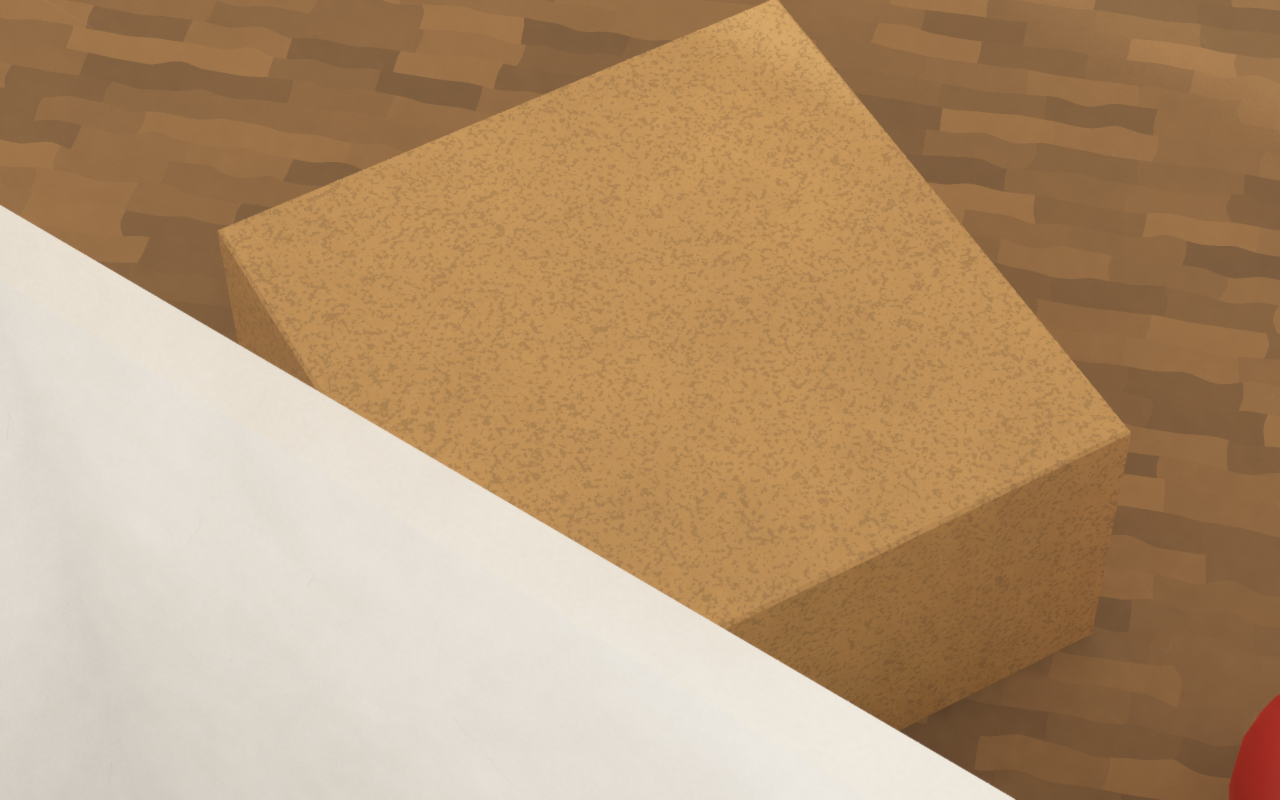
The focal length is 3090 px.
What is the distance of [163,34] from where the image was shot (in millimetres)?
825

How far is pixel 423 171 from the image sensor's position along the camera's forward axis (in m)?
0.69

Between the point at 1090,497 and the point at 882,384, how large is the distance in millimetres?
51

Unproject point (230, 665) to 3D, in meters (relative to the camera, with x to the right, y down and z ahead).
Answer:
(-0.072, 0.047, 0.545)

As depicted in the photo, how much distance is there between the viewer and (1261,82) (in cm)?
81.0

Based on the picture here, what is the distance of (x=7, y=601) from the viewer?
1.786 ft

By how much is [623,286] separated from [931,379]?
2.76 inches

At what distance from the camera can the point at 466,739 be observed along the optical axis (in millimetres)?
504

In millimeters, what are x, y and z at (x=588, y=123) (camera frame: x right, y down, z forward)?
(-12, -62, 698)

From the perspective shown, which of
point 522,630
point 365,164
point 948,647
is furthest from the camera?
point 365,164

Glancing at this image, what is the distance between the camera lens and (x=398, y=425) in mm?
647

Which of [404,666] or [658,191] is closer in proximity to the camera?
[404,666]

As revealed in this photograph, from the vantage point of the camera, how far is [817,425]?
0.65 meters

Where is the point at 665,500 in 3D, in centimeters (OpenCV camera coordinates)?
(0.5, 2.1, 63.5)

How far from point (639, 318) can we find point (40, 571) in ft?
0.54

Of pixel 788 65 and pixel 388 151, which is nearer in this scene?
pixel 788 65

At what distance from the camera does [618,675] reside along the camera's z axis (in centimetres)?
45.4

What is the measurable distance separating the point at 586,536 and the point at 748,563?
3.4 cm

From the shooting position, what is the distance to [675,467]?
64.0cm

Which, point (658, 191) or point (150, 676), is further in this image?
point (658, 191)

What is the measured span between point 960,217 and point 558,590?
35.0cm

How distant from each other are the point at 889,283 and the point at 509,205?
0.09m

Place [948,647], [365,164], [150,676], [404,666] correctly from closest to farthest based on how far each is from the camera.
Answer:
[404,666]
[150,676]
[948,647]
[365,164]
